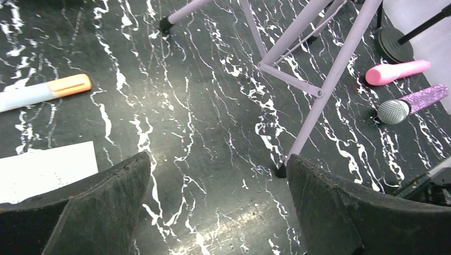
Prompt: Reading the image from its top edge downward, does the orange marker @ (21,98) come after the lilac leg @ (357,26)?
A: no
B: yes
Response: B: yes

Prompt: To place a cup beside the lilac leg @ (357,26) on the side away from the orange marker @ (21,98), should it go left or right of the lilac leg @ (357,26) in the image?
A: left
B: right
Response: B: right

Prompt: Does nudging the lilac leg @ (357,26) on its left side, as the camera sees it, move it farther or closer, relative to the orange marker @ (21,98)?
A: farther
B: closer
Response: A: farther

